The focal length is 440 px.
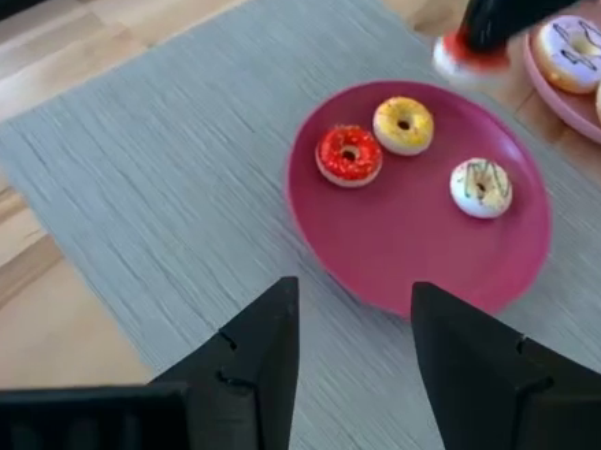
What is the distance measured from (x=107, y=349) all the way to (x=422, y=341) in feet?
0.794

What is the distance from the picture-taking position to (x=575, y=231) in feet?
1.151

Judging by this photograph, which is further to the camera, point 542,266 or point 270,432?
point 542,266

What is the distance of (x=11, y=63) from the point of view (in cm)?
36.2

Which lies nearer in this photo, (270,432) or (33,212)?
(270,432)

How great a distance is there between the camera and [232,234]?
12.63 inches

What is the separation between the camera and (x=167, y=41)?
1.268ft

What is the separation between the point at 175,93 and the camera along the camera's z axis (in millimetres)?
366

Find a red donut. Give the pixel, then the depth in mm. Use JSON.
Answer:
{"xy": [349, 155], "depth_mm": 346}

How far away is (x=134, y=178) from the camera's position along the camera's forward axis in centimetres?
33.1

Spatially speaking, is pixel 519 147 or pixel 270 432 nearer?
pixel 270 432

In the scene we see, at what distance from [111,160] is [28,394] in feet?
1.075

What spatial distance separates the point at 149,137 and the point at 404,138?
0.198 meters

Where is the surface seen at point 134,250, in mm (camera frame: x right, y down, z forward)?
(-113, 18, 309)

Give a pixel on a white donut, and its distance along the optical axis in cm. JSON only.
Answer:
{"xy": [481, 188], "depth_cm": 34.0}

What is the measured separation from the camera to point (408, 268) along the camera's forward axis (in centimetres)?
31.9

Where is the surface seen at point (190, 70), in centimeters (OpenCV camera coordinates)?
(-9.2, -13.0, 37.6)

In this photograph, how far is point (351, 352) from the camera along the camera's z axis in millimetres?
295

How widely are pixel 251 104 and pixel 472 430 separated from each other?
33.1cm

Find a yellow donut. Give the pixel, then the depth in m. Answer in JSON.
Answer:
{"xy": [404, 126], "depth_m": 0.363}
